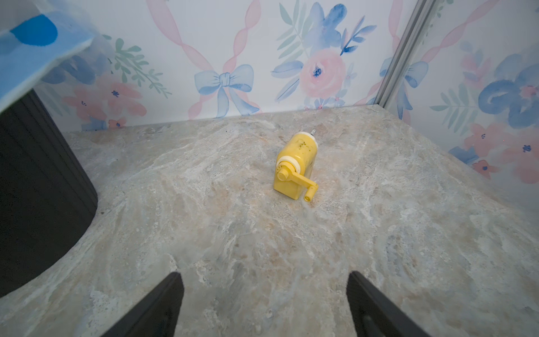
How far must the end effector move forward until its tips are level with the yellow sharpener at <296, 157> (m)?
0.179 meters

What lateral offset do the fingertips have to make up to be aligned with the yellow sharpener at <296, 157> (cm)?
4.3 centimeters to the right

